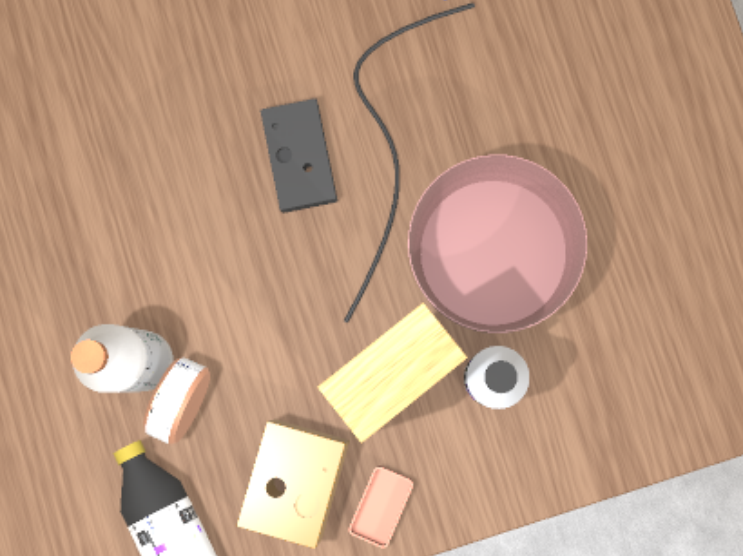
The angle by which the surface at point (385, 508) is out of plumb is 90 deg.
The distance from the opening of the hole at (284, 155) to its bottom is 0.008 meters.
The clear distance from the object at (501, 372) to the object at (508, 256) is 0.014 meters.
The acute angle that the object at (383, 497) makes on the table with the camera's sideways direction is 66 deg.
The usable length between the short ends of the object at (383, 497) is 0.071 meters.
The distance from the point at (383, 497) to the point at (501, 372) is 0.240 meters.
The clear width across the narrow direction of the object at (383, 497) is 0.040 meters.
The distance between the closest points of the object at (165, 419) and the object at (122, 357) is 0.010 meters.
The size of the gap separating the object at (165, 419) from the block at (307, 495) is 0.078 meters.
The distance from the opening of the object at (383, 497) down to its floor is 0.015 meters.
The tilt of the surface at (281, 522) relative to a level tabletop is 0 deg.
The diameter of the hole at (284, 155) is 0.017 meters.
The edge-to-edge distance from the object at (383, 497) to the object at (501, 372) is 0.106 meters.
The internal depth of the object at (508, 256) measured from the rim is 0.085 meters.
